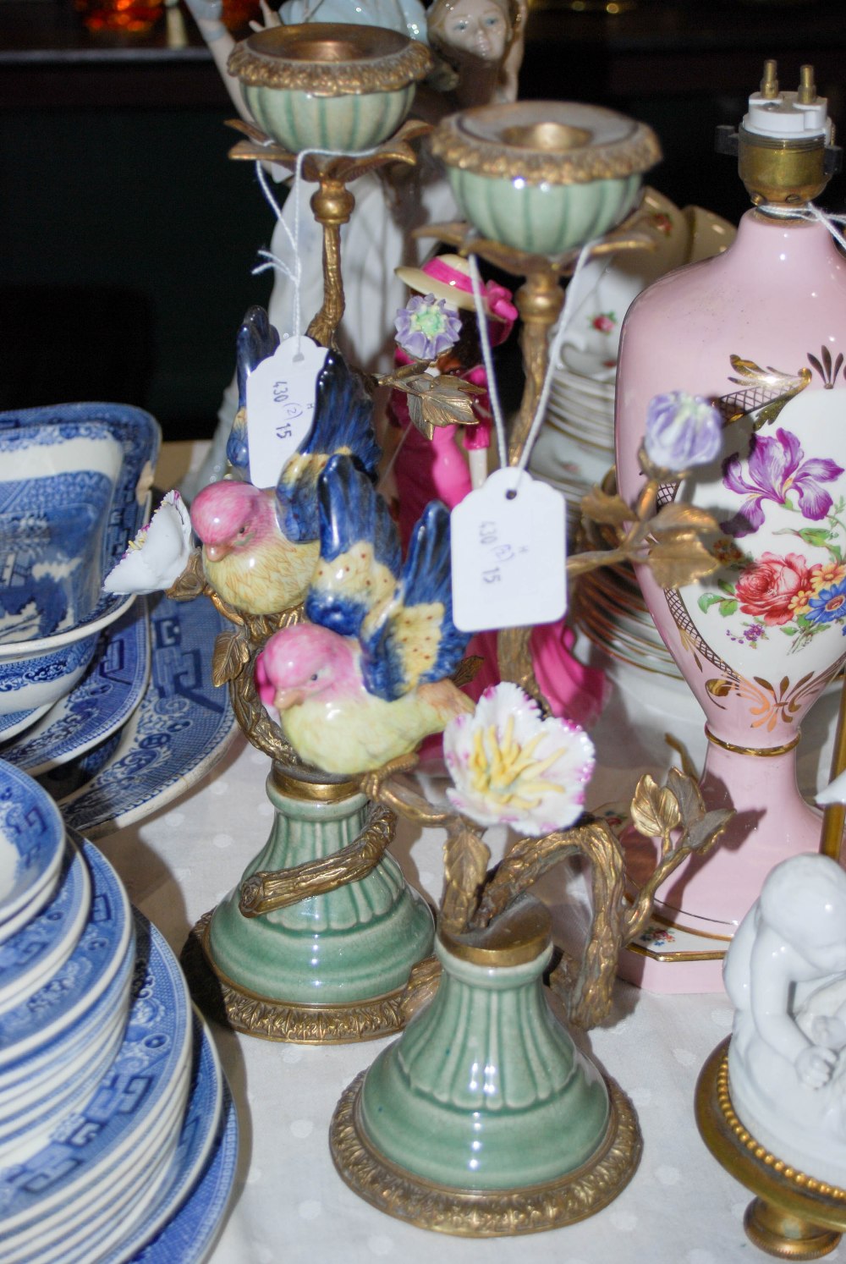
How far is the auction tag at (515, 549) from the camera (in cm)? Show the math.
Opposite edges: (509, 466), (508, 628)
Actual span ≈ 6.3 cm
Span in the image = sqrt((509 - 508)^2 + (628 - 466)^2) = 162 px
Focal length ≈ 1510 px
Distance = focal length * actual span / span in the image = 1510 * 6.3 / 162 = 58.7 cm
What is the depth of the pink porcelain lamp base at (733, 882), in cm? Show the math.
Opposite edges: (795, 743), (693, 992)
Actual span ≈ 15.2 cm
Span in the image = sqrt((795 - 693)^2 + (992 - 743)^2) = 269 px
Distance = focal length * actual span / span in the image = 1510 * 15.2 / 269 = 85.3 cm
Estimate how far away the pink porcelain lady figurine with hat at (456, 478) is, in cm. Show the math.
Opposite edges: (444, 253), (557, 714)
Actual span ≈ 31.3 cm
Span in the image = sqrt((557 - 444)^2 + (714 - 253)^2) = 475 px
Distance = focal length * actual span / span in the image = 1510 * 31.3 / 475 = 99.5 cm
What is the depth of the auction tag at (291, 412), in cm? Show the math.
Opposite edges: (293, 335), (261, 489)
Actual span ≈ 7.4 cm
Span in the image = sqrt((293 - 261)^2 + (489 - 335)^2) = 157 px
Distance = focal length * actual span / span in the image = 1510 * 7.4 / 157 = 71.2 cm
